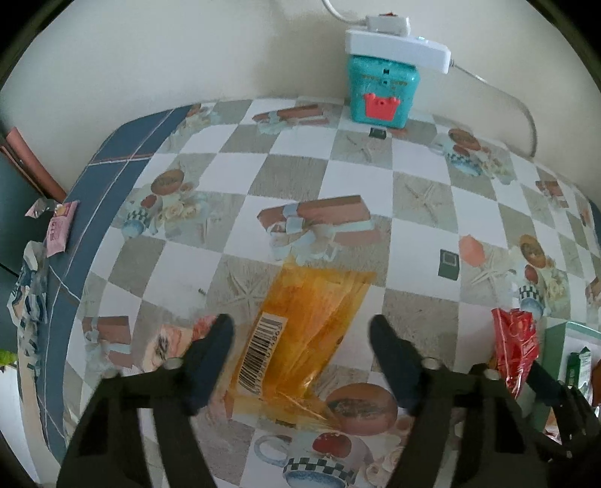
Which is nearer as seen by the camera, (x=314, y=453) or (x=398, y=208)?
(x=314, y=453)

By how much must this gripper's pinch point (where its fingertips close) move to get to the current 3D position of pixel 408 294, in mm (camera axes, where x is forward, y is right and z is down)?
(26, 81, -8)

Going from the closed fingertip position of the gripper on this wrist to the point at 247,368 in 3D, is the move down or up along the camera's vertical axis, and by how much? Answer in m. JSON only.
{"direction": "down", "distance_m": 0.024}

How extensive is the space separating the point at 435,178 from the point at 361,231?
111 mm

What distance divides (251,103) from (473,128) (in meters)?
0.345

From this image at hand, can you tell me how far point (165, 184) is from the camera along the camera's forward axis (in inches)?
9.09

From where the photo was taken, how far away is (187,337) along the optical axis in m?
0.112

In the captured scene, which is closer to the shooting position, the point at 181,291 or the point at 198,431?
the point at 198,431

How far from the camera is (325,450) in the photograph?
116 mm

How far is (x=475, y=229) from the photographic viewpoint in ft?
0.563

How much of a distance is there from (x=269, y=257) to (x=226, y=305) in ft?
0.163

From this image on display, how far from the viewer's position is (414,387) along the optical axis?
6.6cm

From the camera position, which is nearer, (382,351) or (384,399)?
(382,351)

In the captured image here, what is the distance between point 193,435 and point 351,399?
11.8 centimetres

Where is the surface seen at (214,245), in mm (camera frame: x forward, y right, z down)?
(189, -73, -11)

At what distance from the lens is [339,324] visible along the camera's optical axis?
0.117 meters

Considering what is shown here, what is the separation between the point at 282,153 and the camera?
22.9 cm

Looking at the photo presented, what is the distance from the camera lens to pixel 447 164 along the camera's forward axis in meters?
0.207

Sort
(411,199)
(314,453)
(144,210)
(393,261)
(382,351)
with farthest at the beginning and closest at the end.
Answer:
(144,210), (411,199), (393,261), (314,453), (382,351)

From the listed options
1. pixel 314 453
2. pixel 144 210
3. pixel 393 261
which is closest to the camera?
pixel 314 453

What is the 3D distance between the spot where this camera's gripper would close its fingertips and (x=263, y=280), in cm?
5.3

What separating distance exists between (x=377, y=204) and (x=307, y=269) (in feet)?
0.335

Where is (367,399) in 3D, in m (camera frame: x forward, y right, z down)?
(0.130, 0.046, 0.095)

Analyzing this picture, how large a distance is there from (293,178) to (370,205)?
3.04 inches

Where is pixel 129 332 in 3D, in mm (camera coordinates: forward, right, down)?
(161, -156, 68)

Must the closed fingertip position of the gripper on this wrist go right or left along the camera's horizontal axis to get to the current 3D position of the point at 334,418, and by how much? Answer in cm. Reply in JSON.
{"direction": "right", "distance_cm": 2.3}

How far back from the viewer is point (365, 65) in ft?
0.559
